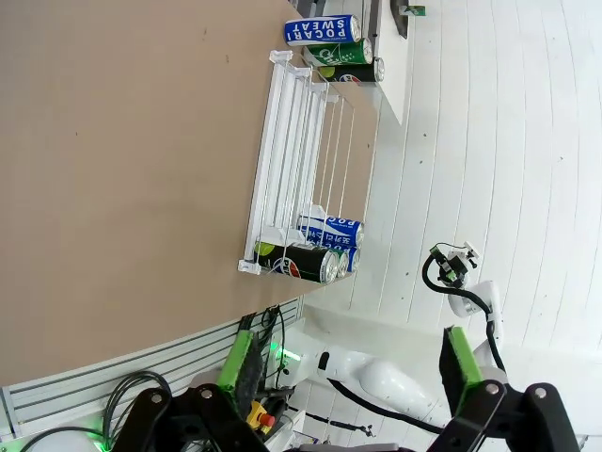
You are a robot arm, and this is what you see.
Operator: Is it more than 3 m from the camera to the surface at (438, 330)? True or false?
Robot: false
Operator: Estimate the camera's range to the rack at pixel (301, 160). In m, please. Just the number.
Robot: 0.69
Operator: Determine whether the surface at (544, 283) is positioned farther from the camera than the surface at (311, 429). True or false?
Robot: false
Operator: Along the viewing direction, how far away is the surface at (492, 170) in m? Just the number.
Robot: 1.78
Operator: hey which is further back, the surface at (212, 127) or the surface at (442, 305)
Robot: surface at (442, 305)
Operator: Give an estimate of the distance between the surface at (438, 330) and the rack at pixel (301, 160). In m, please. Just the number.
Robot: 1.63
